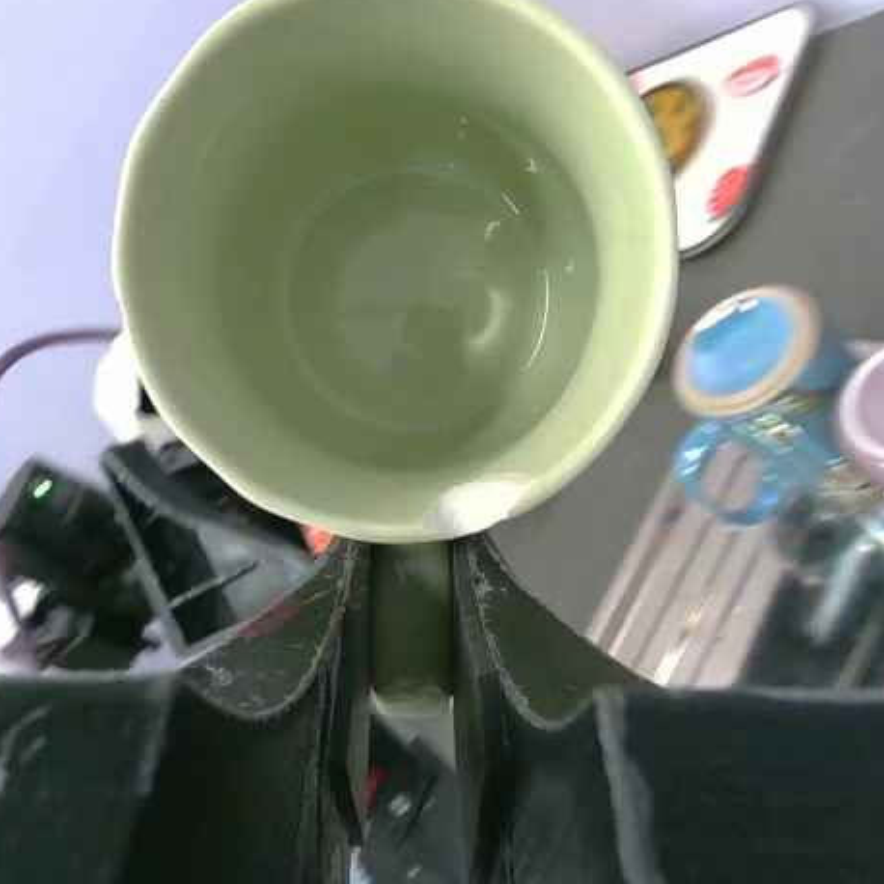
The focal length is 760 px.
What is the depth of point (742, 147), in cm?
66.5
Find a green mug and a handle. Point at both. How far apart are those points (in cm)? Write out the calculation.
Green mug: pixel (396, 261), depth ≈ 15.8 cm
Handle: pixel (697, 448), depth ≈ 43.2 cm
Difference in the image plane ≈ 16.4 cm
Depth difference = 43.2 - 15.8 = 27.4 cm
Total distance = sqrt(difference in the image plane^2 + depth difference^2) = sqrt(16.4^2 + 27.4^2) = 31.9 cm
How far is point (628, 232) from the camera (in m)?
0.124
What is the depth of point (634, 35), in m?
0.832
